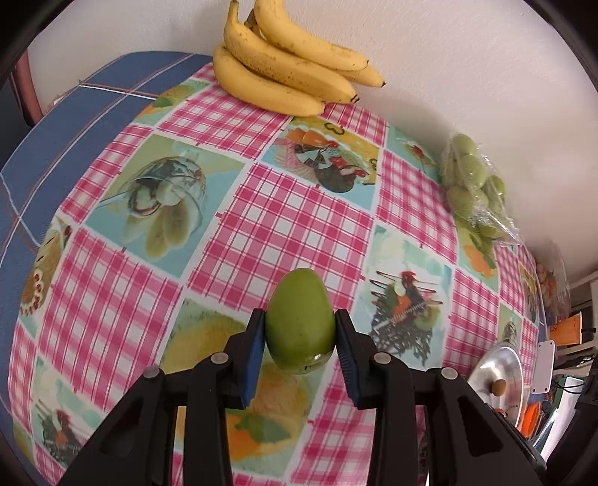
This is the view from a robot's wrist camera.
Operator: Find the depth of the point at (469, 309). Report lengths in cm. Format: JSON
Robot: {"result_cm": 21.6}
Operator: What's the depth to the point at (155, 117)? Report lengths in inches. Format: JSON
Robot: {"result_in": 7.4}
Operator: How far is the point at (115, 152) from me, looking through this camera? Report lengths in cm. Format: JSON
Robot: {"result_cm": 16.4}
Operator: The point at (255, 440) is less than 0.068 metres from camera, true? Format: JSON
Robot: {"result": false}
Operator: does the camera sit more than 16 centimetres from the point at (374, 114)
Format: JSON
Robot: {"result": true}
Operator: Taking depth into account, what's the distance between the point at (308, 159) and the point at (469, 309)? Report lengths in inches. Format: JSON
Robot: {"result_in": 10.1}
